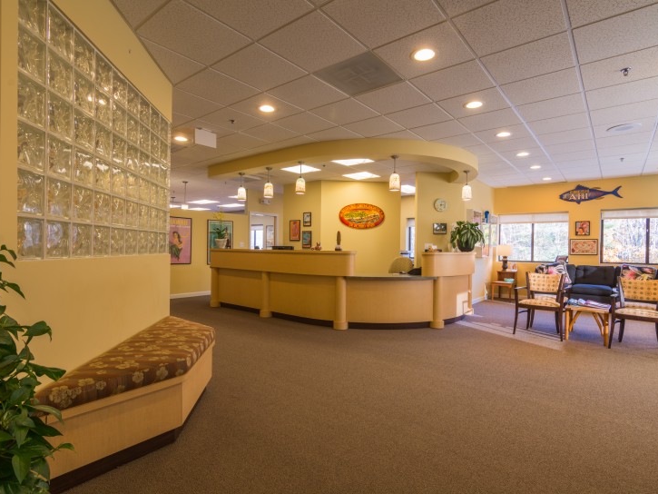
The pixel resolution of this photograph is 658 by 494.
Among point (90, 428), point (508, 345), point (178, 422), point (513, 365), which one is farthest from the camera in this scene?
point (508, 345)

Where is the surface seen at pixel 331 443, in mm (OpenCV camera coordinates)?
(18, 1287, 2342)

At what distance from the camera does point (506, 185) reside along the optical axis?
9.61 m

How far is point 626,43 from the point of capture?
290 cm

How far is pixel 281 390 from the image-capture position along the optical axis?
317cm

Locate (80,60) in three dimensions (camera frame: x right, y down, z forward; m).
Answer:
(-1.50, -1.13, 2.15)

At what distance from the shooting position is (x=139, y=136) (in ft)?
9.38

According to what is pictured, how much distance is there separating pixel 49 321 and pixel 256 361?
232cm

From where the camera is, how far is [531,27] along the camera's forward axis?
275 cm

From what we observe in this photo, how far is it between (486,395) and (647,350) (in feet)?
10.4

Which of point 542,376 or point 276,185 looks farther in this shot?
point 276,185

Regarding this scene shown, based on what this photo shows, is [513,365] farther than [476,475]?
Yes

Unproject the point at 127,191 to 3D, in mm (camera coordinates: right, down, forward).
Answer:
(-1503, -417, 2666)

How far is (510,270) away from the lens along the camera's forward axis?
9.42 metres

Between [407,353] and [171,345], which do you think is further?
[407,353]

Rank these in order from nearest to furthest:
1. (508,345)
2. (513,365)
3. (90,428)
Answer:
(90,428), (513,365), (508,345)

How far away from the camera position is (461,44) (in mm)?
2972

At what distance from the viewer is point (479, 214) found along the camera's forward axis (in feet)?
29.5

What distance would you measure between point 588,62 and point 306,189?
6.23m

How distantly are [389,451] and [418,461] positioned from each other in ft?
0.61

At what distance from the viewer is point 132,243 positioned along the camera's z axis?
2789 mm

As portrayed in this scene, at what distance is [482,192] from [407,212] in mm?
2852

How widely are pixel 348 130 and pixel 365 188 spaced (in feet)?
11.1
